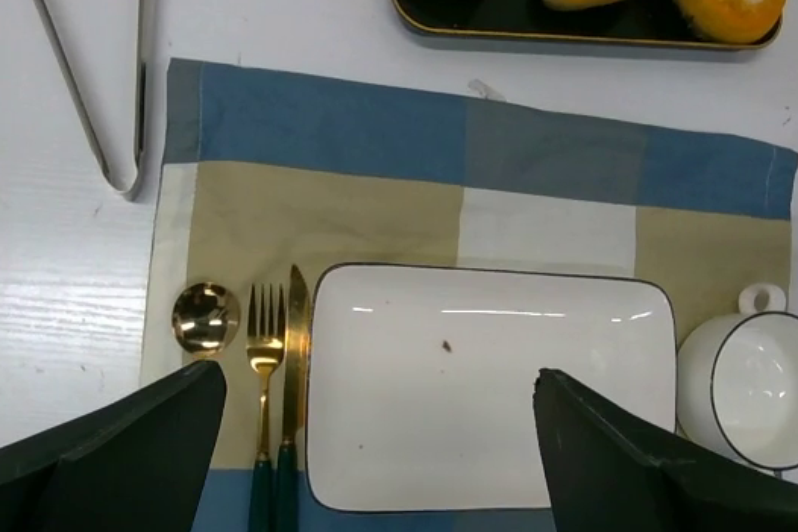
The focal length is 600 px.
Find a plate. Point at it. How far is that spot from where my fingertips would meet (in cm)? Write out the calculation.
Where the fingertips would meet: pixel (374, 378), depth ≈ 14.9 cm
Plate: pixel (490, 399), depth ≈ 40.1 cm
Ahead = object depth - fingertip depth = 40.1 - 14.9 = 25.2 cm
Right of the fingertips ≈ 6.8 cm
Down from the fingertips ≈ 4.2 cm
Total distance = √(ahead² + right² + down²) = √(25.2² + 6.8² + 4.2²) = 26.4 cm
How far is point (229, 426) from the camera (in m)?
0.38
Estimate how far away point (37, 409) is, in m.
0.36
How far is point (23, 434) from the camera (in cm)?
35.3
